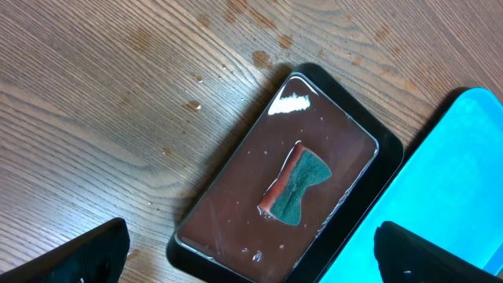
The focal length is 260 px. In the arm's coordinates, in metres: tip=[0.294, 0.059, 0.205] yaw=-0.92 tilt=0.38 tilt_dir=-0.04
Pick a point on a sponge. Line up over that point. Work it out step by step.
Sponge: pixel (306, 171)
Spot straight below the gripper: (206, 141)
Gap right in the picture ~ 0.116 m
Gap up in the picture ~ -0.036 m
Picture right, in the arm's axes = (cos(yaw), sin(yaw)) = (cos(-0.92), sin(-0.92)) = (0.606, -0.796)
Picture up, in the arm's axes = (-sin(yaw), cos(yaw)) = (0.796, 0.606)
Move = gap right * picture right + gap up * picture up = 0.116 * (0.606, -0.796) + (-0.036) * (0.796, 0.606) = (0.042, -0.114) m
Goal = tip + move = (0.294, 0.059) + (0.042, -0.114) = (0.336, -0.055) m
Length of the move = sqrt(0.042**2 + (-0.114)**2) = 0.121 m
Already lined up (within 0.02 m)? 0.121 >= 0.02, so no
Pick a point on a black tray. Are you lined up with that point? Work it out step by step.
Black tray: pixel (322, 252)
Spot straight below the gripper: (206, 141)
Gap right in the picture ~ 0.148 m
Gap up in the picture ~ -0.153 m
Picture right, in the arm's axes = (cos(yaw), sin(yaw)) = (cos(-0.92), sin(-0.92)) = (0.606, -0.796)
Picture up, in the arm's axes = (-sin(yaw), cos(yaw)) = (0.796, 0.606)
Move = gap right * picture right + gap up * picture up = 0.148 * (0.606, -0.796) + (-0.153) * (0.796, 0.606) = (-0.032, -0.211) m
Goal = tip + move = (0.294, 0.059) + (-0.032, -0.211) = (0.262, -0.152) m
Length of the move = sqrt((-0.032)**2 + (-0.211)**2) = 0.213 m
Lined up (within 0.02 m)? 0.213 >= 0.02, so no
